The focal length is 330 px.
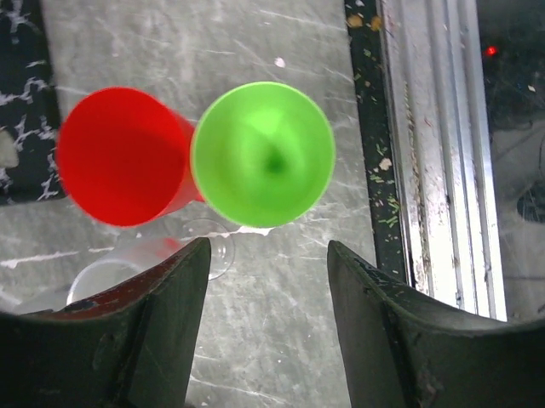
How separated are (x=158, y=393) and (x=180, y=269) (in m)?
0.035

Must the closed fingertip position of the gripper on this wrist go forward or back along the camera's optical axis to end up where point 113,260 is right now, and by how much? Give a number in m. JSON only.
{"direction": "forward", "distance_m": 0.040}

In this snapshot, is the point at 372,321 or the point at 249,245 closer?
the point at 372,321

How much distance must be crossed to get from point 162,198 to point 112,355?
201 mm

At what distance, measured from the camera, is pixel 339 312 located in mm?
125

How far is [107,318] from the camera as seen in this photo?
63 millimetres

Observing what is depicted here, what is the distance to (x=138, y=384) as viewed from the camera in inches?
2.75

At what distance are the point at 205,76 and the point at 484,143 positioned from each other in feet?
0.975

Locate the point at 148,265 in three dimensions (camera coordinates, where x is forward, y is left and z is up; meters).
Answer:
(0.194, 0.072, -0.035)

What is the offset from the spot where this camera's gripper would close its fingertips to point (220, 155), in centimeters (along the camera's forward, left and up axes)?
(7.0, 3.5, 5.2)

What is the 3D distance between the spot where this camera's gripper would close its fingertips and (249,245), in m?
0.216

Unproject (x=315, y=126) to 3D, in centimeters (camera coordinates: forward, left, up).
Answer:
(20.3, -2.7, 4.9)

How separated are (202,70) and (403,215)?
26.6 centimetres

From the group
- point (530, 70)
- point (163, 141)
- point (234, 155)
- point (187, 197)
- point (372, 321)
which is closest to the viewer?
point (372, 321)

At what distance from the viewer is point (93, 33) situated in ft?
1.191

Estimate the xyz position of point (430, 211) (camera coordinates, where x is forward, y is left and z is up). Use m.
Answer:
(0.344, -0.164, -0.005)

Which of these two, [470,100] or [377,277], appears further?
[470,100]

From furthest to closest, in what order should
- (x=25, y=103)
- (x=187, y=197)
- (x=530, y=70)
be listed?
(x=25, y=103) > (x=530, y=70) > (x=187, y=197)

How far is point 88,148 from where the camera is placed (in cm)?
22.1

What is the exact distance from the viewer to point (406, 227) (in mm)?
352

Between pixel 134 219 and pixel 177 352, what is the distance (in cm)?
12.9

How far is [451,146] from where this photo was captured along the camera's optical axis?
338 mm

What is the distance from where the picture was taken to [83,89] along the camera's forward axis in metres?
0.368

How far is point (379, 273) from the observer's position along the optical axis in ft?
0.343

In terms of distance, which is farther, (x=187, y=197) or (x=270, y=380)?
(x=270, y=380)

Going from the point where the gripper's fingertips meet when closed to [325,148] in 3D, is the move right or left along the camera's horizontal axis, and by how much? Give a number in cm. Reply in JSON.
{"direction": "right", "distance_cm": 3.1}

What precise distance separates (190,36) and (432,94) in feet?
0.855
